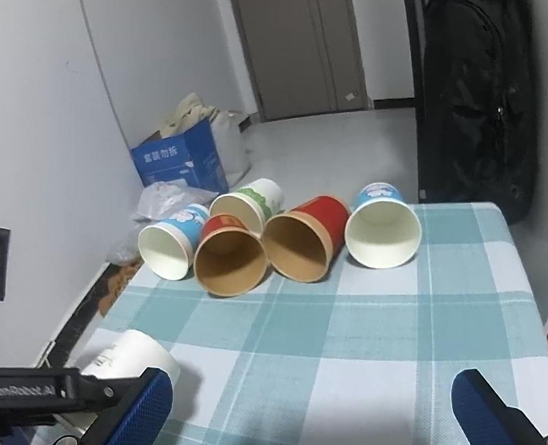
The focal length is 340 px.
> Please tell me whether the spot at column 465, row 299 or the black bag @ column 475, row 95 is farther from the camera.
black bag @ column 475, row 95
> What's the distance to the blue cardboard box @ column 178, row 160 from the camera position (mm)?
1305
> Q: distance between the grey door @ column 289, row 0 and the pale tiled floor @ column 333, row 133 (mm)?
1056
> Tell me: the grey door @ column 289, row 0 or the spot at column 69, row 225, which is nearer the camera?
spot at column 69, row 225
